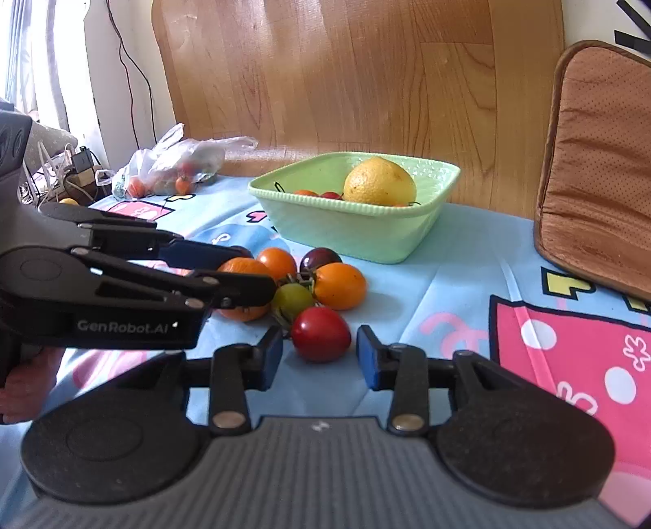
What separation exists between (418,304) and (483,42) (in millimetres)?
304

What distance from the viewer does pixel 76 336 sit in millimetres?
74

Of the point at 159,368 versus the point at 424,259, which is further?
the point at 424,259

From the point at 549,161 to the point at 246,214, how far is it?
0.372 meters

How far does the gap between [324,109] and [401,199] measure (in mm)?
249

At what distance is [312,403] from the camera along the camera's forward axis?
0.452 feet

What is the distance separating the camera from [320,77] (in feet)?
1.244

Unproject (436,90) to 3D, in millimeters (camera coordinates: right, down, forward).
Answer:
(144, -212, 311)

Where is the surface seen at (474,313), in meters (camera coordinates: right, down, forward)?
(0.100, 0.033, 0.175)

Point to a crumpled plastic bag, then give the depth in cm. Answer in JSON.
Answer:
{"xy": [179, 163], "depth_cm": 45.2}

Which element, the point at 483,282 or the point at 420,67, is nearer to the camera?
the point at 483,282

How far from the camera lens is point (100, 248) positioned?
0.137m

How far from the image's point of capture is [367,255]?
0.773ft

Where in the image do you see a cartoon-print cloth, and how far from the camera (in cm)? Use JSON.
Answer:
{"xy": [468, 281], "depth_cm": 20.3}

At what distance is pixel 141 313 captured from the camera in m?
0.088

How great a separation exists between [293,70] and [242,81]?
0.125 metres

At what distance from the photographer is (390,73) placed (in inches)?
12.87

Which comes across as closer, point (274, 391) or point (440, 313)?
point (274, 391)

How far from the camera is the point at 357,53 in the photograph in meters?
0.327
